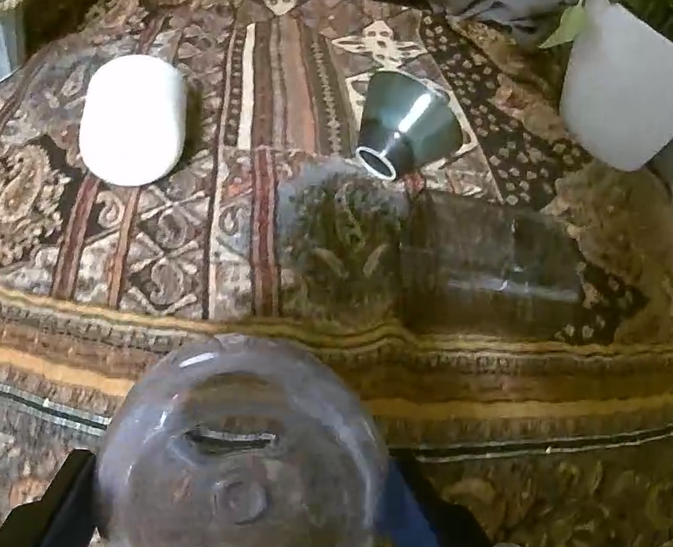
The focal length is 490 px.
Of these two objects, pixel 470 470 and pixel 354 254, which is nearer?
pixel 470 470

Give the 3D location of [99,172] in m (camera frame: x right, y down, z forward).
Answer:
(-0.142, -0.065, 0.270)

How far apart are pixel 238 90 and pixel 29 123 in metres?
0.172

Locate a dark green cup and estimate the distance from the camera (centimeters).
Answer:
(404,122), 30.2 centimeters

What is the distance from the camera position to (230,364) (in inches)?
4.02

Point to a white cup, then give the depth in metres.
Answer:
(131, 118), 0.260 metres

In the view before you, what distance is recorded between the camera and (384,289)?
0.891 feet

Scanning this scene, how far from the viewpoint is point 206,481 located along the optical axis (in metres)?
0.090

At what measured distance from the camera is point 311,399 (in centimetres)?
10.2

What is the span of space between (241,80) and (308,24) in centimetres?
13.5

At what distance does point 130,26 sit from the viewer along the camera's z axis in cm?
43.2

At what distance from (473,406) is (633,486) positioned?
12.1 centimetres

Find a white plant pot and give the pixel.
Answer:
(635,85)

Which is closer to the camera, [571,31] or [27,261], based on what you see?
[27,261]

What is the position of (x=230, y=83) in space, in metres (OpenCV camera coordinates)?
(-0.082, -0.160, 0.380)

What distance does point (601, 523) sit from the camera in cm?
21.5

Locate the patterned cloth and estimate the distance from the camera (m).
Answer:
(6,348), 0.212 m

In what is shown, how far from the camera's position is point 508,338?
272mm

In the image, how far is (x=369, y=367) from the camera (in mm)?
244

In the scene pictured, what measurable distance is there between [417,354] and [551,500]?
10.9 centimetres

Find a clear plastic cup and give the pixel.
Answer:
[241,475]

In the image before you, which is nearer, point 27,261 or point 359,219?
point 27,261
